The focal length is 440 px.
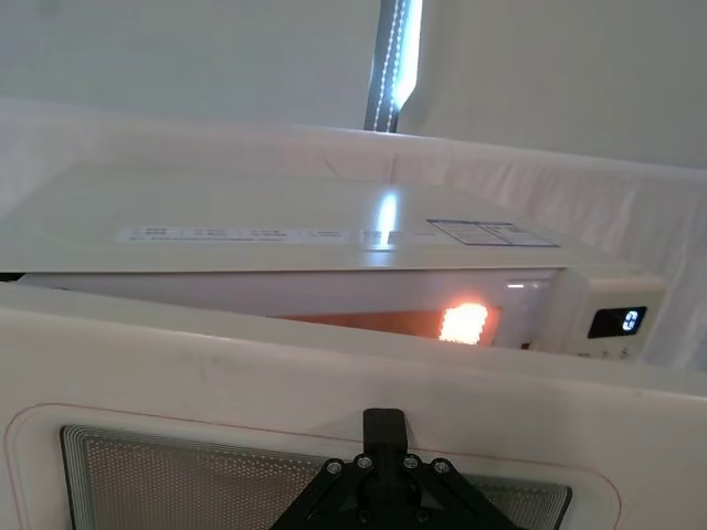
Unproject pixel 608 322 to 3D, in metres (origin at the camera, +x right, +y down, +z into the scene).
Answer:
(0.177, 0.041, 0.308)

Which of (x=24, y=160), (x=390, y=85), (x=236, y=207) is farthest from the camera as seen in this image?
(x=390, y=85)

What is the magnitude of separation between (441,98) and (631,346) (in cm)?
61.2

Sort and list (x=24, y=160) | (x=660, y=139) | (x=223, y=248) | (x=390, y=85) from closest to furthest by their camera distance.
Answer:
1. (x=223, y=248)
2. (x=24, y=160)
3. (x=390, y=85)
4. (x=660, y=139)

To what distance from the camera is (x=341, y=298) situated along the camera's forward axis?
0.248m

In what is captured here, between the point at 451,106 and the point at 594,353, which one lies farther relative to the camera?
the point at 451,106

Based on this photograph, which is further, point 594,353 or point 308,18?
point 308,18

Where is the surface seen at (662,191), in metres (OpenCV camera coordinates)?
(0.590, -0.143, 0.840)

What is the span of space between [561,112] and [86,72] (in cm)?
84.2

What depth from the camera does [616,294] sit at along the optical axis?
299mm

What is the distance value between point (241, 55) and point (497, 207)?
1.512 feet

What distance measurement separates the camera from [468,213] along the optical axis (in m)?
0.419

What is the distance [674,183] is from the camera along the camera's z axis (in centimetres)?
84.7

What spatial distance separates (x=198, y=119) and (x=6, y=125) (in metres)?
0.170

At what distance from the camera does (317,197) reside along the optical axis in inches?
15.85

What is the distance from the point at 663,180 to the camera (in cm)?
83.1

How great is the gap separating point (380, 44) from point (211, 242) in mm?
628

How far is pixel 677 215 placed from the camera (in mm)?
890

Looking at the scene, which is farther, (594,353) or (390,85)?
(390,85)

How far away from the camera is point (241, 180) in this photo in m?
0.429

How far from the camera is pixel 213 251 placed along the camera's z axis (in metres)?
0.241

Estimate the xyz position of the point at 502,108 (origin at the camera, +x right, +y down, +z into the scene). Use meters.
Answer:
(0.282, -0.306, 0.850)
